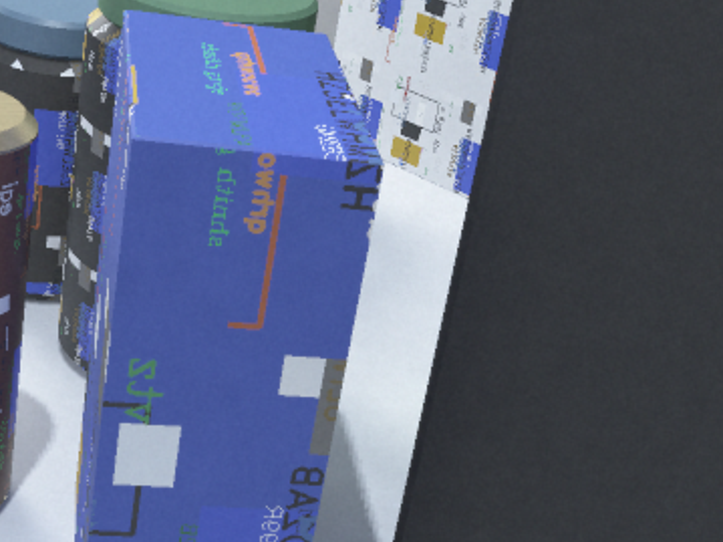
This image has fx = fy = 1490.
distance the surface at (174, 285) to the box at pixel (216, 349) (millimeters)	21
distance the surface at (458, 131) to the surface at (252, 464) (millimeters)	430
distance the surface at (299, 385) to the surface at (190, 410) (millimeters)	29
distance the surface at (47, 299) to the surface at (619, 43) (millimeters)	333
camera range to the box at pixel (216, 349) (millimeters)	374
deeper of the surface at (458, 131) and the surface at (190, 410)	surface at (458, 131)
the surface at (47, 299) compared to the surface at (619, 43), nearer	surface at (619, 43)
